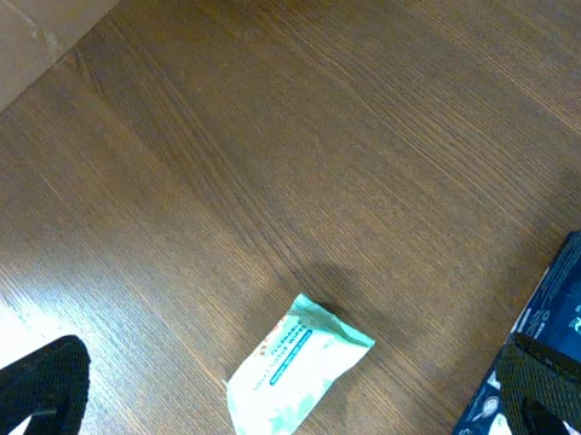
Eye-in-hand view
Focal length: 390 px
Is the wipes pack near column 311, row 348 less than 30 centimetres from the gripper's fingertips? True or false?
Answer: true
